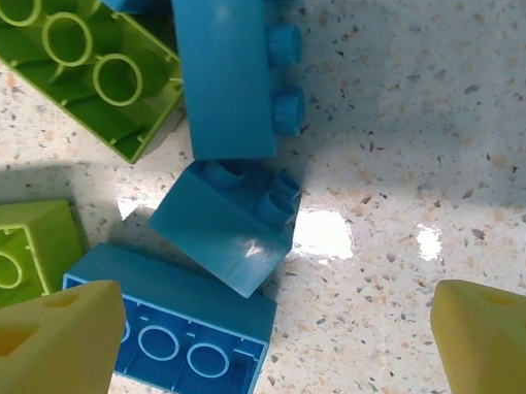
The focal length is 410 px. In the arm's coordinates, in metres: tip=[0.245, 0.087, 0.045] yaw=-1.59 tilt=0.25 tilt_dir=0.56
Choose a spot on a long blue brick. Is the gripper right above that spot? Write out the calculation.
Long blue brick: pixel (218, 33)
Where the gripper would land: (292, 229)
Gap right in the image ≈ -0.012 m
Gap up in the image ≈ 0.060 m
Image right, in the arm's axes = (cos(yaw), sin(yaw)) = (cos(-1.59), sin(-1.59)) = (-0.019, -1.000)
Image up, in the arm's axes = (-sin(yaw), cos(yaw)) = (1.000, -0.019)
Move = gap right × image right + gap up × image up = -0.012 × (-0.019, -1.000) + 0.060 × (1.000, -0.019) = (0.060, 0.011) m
New position = tip + move = (0.245, 0.087) + (0.060, 0.011) = (0.305, 0.098) m
Length of the move = √(0.060² + 0.011²) = 0.061 m
Lined up (within 0.02 m)? 0.061 ≥ 0.02, so no
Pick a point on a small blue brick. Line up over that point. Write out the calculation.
Small blue brick: pixel (228, 224)
Where the gripper would land: (292, 229)
Gap right in the image ≈ -0.012 m
Gap up in the image ≈ 0.016 m
Image right, in the arm's axes = (cos(yaw), sin(yaw)) = (cos(-1.59), sin(-1.59)) = (-0.019, -1.000)
Image up, in the arm's axes = (-sin(yaw), cos(yaw)) = (1.000, -0.019)
Move = gap right × image right + gap up × image up = -0.012 × (-0.019, -1.000) + 0.016 × (1.000, -0.019) = (0.016, 0.012) m
New position = tip + move = (0.245, 0.087) + (0.016, 0.012) = (0.261, 0.099) m
Length of the move = √(0.016² + 0.012²) = 0.02000 m
Already lined up (within 0.02 m)? 0.02000 ≥ 0.02, so no
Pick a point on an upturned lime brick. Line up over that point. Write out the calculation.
Upturned lime brick: pixel (63, 33)
Where the gripper would land: (292, 229)
Gap right in the image ≈ -0.057 m
Gap up in the image ≈ 0.061 m
Image right, in the arm's axes = (cos(yaw), sin(yaw)) = (cos(-1.59), sin(-1.59)) = (-0.019, -1.000)
Image up, in the arm's axes = (-sin(yaw), cos(yaw)) = (1.000, -0.019)
Move = gap right × image right + gap up × image up = -0.057 × (-0.019, -1.000) + 0.061 × (1.000, -0.019) = (0.062, 0.056) m
New position = tip + move = (0.245, 0.087) + (0.062, 0.056) = (0.307, 0.143) m
Length of the move = √(0.062² + 0.056²) = 0.084 m
Already lined up (within 0.02 m)? 0.084 ≥ 0.02, so no
